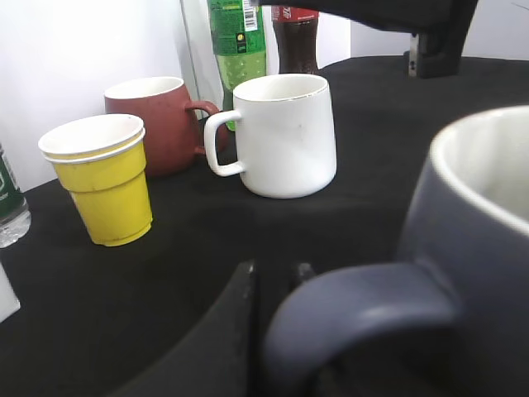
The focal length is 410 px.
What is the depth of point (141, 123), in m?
0.299
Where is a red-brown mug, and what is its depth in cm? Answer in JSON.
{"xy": [159, 99], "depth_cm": 37.9}
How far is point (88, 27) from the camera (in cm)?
43.7
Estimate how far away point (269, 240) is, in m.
0.290
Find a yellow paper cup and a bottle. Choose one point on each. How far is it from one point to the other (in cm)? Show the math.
Yellow paper cup: pixel (96, 155), depth ~ 26.9 cm
Bottle: pixel (294, 24), depth ~ 52.9 cm
Gap across the image ~ 24.0 cm
Depth gap = 52.9 - 26.9 = 26.0 cm
Distance = sqrt(gap across the image**2 + depth gap**2) = sqrt(24.0**2 + 26.0**2) = 35.4 cm
